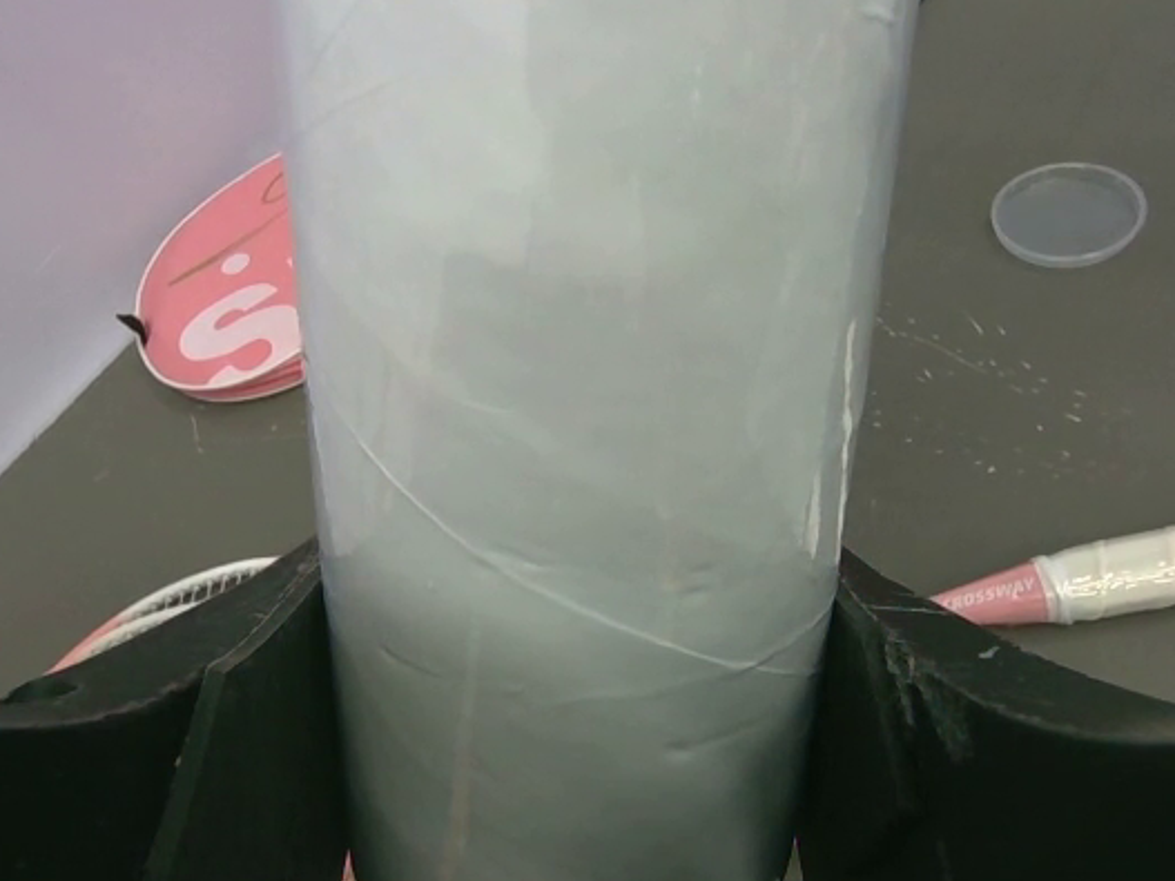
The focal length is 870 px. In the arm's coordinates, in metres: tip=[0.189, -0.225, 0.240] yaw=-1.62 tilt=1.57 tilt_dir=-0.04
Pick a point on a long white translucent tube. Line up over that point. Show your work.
Long white translucent tube: pixel (596, 108)
Going straight down, the gripper lands at: (791, 848)
Offset right in the picture ≈ 0.034 m (measured in the arm's xy plane; from this camera angle, the point appears left of the landing spot)
Offset up in the picture ≈ -0.024 m (measured in the arm's xy plane; from this camera angle, the point appears above the landing spot)
Picture right, in the arm's axes = (cos(yaw), sin(yaw)) = (cos(-1.62), sin(-1.62)) = (-0.049, -0.999)
Picture up, in the arm's axes = (-sin(yaw), cos(yaw)) = (0.999, -0.049)
Move = offset right × picture right + offset up × picture up = 0.034 × (-0.049, -0.999) + (-0.024) × (0.999, -0.049) = (-0.026, -0.033) m
Target = tip + move = (0.189, -0.225) + (-0.026, -0.033) = (0.163, -0.258) m
Distance to move = √((-0.026)² + (-0.033)²) = 0.042 m
Lined up to begin with (within 0.02 m)? 0.042 ≥ 0.02, so no
